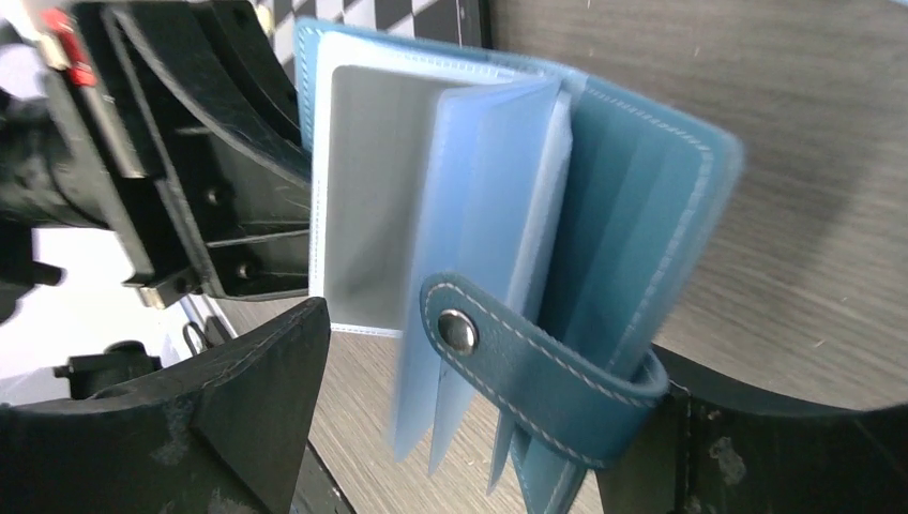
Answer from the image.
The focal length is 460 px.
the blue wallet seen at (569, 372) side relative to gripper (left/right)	right
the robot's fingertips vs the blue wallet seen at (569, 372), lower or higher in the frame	higher
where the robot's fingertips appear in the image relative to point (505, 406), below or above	above
